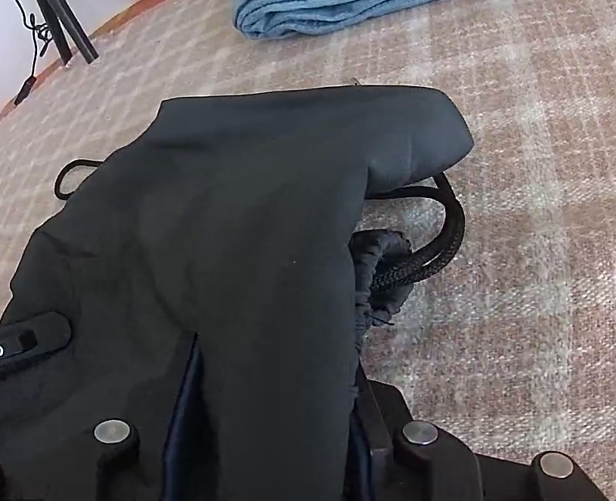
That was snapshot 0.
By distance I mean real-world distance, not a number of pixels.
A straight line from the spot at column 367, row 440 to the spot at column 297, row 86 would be 20 centimetres long.
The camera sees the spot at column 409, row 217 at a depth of 17 centimetres.
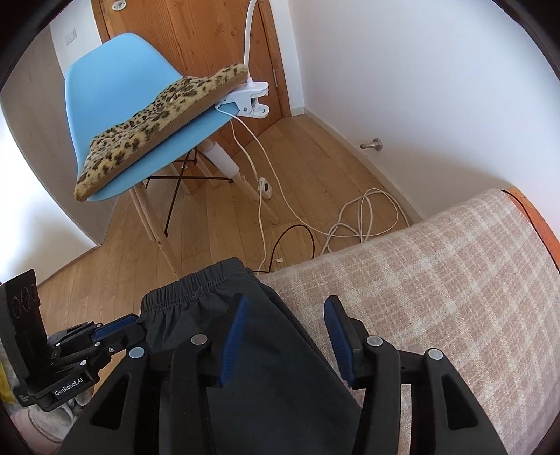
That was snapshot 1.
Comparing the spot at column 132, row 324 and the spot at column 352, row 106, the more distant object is the spot at column 352, row 106.
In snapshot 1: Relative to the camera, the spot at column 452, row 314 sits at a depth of 13 centimetres.
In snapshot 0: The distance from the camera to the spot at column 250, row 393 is 9 centimetres.
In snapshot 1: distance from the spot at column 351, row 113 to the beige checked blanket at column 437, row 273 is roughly 79 centimetres
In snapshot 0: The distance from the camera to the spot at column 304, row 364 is 9 centimetres.
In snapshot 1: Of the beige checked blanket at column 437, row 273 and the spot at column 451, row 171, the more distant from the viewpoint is the spot at column 451, row 171.
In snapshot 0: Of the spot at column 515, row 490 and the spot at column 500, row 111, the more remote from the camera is the spot at column 500, row 111.
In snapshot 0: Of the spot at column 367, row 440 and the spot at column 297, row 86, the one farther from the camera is the spot at column 297, row 86.
